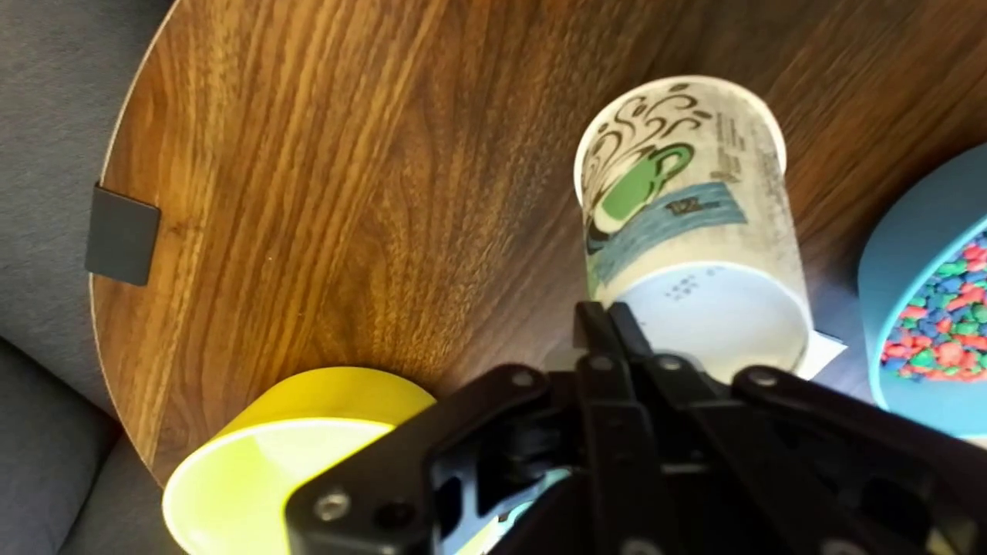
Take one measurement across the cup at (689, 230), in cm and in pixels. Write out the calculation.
True size ≈ 6.4 cm
Edges: (585, 247), (791, 215)
Size in pixels = √((791 - 585)² + (247 - 215)²) = 208 px
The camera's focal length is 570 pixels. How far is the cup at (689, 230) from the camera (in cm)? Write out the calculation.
Distance = focal length × true size / size in pixels = 570 × 6.4 / 208 = 17.5 cm
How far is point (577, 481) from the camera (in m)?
0.092
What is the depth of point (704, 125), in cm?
19.3
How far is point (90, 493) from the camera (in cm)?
124.5
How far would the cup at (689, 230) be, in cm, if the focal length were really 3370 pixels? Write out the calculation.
Distance = focal length × true size / size in pixels = 3370 × 6.4 / 208 = 103.7 cm
